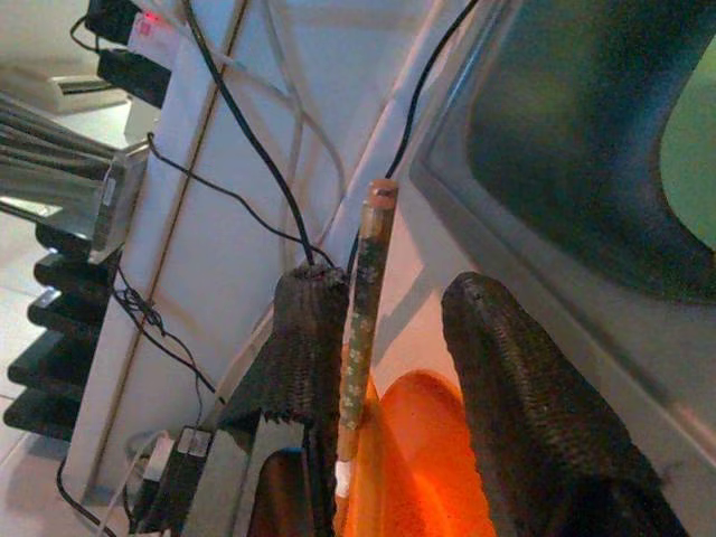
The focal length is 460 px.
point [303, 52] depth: 16.5 in
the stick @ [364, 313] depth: 4.5 in
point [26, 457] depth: 26.7 in
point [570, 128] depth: 14.4 in
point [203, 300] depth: 20.6 in
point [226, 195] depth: 18.3 in
